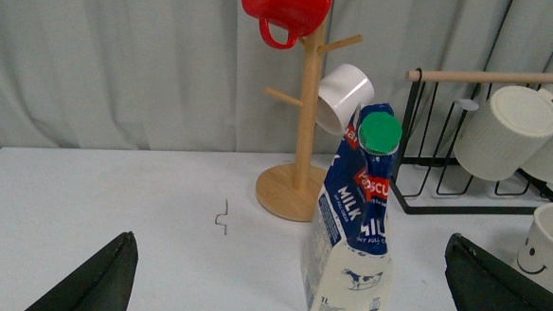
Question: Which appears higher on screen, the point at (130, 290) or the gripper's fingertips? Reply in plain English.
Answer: The gripper's fingertips are higher in the image.

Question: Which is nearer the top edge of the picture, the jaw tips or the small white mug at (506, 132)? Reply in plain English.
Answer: The small white mug at (506, 132) is closer to the top edge than the jaw tips.

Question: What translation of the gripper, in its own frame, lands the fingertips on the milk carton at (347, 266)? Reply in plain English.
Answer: In the end effector's frame, the offset from the fingertips to the milk carton at (347, 266) is 7.4 cm to the right, 17.0 cm down and 15.2 cm forward.

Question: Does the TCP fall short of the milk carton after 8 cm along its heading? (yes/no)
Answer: Yes.

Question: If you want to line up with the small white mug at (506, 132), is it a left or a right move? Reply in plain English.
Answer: Right, I think.

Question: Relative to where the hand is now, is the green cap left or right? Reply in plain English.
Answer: Should be right.

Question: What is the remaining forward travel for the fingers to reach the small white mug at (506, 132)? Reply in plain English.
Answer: Around 29.9 cm forward.

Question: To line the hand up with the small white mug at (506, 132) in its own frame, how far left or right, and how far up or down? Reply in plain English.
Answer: Aligning the claw with the small white mug at (506, 132) in the tool frame takes 27.8 cm to the right and 11.6 cm down.

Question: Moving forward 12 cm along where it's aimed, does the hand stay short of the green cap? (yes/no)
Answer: Yes.

